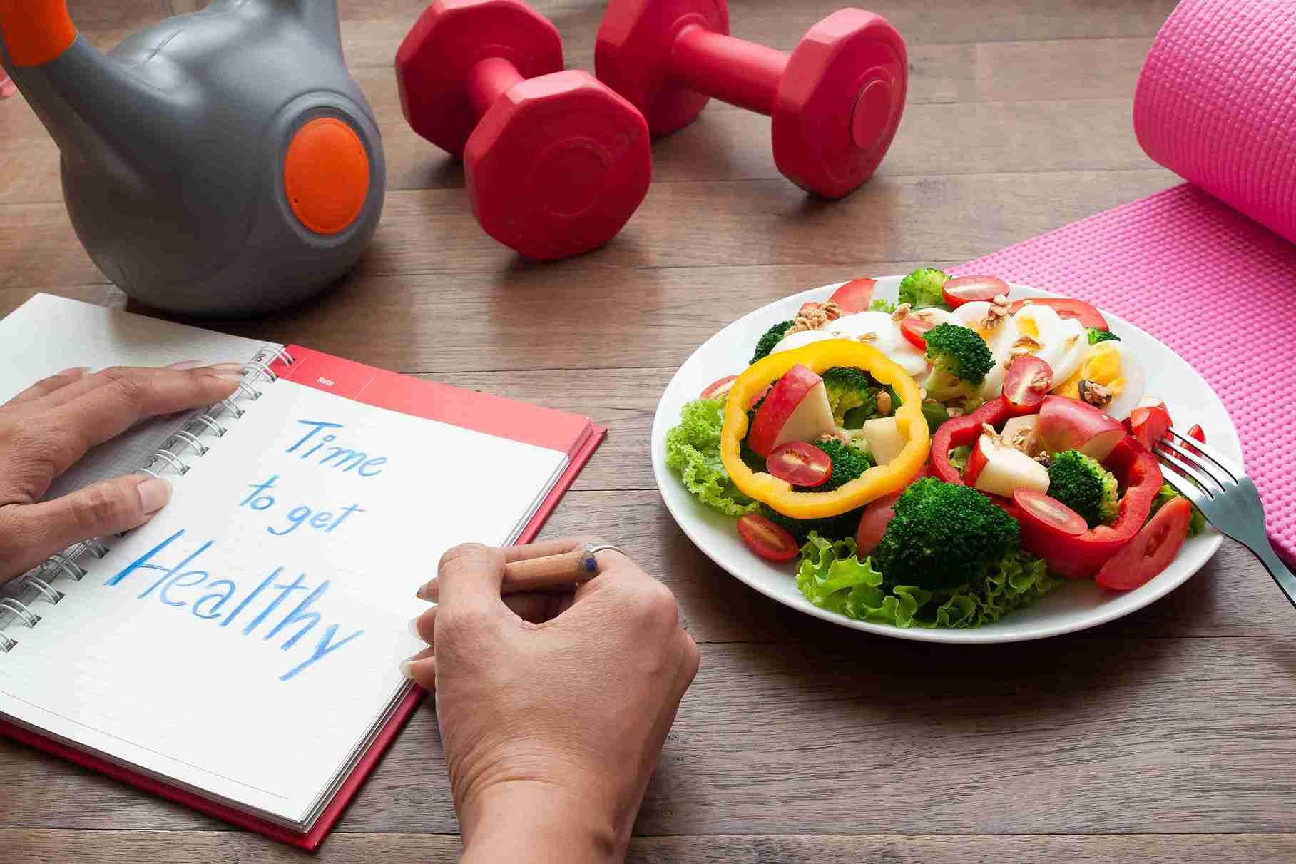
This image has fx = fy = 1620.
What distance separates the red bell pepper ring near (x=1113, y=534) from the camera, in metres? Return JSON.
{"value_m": 0.652}
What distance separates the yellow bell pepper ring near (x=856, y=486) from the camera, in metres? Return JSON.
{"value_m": 0.676}
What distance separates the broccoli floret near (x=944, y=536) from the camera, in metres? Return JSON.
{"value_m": 0.642}
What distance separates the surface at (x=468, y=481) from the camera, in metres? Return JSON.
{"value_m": 0.754}
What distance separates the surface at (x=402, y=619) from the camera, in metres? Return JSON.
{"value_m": 0.689}
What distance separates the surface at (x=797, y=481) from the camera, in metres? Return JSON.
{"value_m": 0.682}
